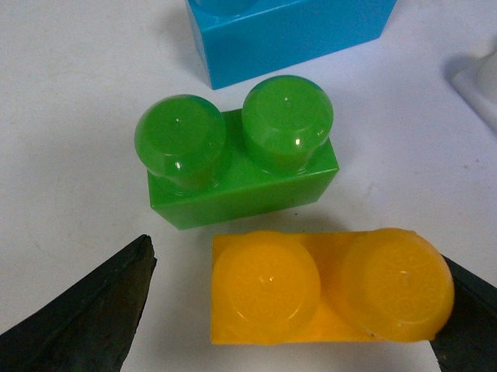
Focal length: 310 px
Please report the distance between the fingertips and the glossy yellow block at (x=330, y=287). Use metres. Number only.
0.024
